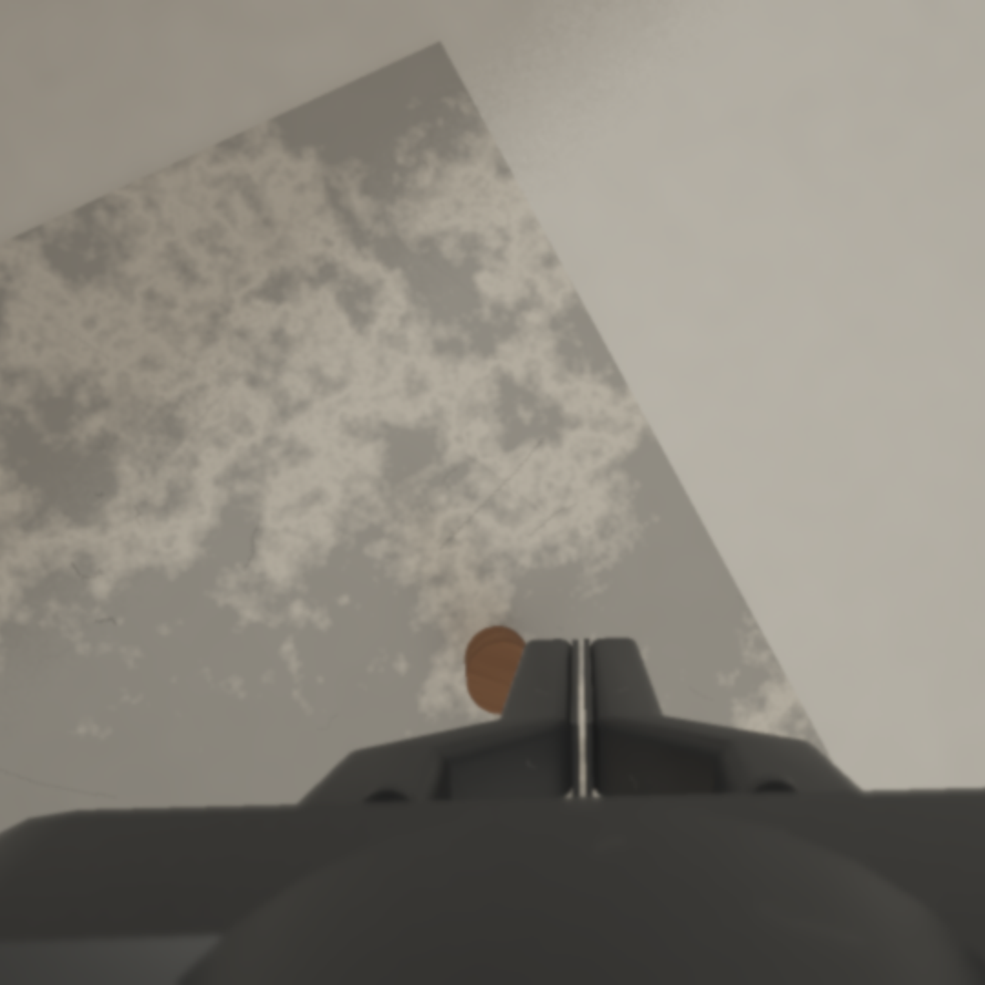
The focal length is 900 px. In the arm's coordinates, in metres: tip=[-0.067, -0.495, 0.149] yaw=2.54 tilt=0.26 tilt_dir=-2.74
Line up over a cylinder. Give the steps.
Cylinder: at (491, 666)
Going straight down, the gripper lands at: (509, 575)
Error right in the image ~ -0.008 m
Error up in the image ~ -0.025 m
Image right, in the arm's axes = (cos(yaw), sin(yaw)) = (cos(2.54), sin(2.54)) = (-0.824, 0.566)
Image up, in the arm's axes = (-sin(yaw), cos(yaw)) = (-0.566, -0.824)
Move = error right * image right + error up * image up = -0.008 * (-0.824, 0.566) + (-0.025) * (-0.566, -0.824) = (0.021, 0.016) m
Goal = tip + move = (-0.067, -0.495) + (0.021, 0.016) = (-0.046, -0.479) m
Distance to move = sqrt(0.021**2 + 0.016**2) = 0.026 m
Lined up already (within 0.02 m)? 0.026 >= 0.02, so no
